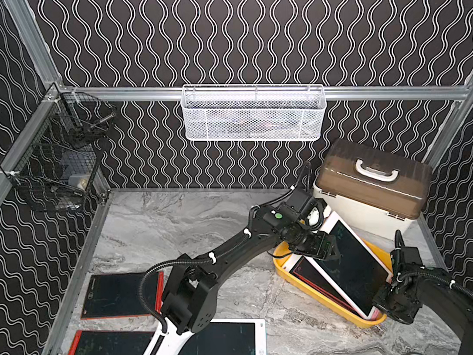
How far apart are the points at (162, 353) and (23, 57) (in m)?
0.805
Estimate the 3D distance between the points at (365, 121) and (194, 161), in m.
0.596
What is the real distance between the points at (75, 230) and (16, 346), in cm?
39.8
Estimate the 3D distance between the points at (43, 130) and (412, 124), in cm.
108.7
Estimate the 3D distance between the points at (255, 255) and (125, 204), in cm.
70.8
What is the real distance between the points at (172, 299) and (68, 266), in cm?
60.5
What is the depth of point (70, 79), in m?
0.936
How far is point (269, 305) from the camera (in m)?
0.941
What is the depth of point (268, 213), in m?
0.699
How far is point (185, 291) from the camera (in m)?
0.603
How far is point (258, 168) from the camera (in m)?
1.196
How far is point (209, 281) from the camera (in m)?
0.556
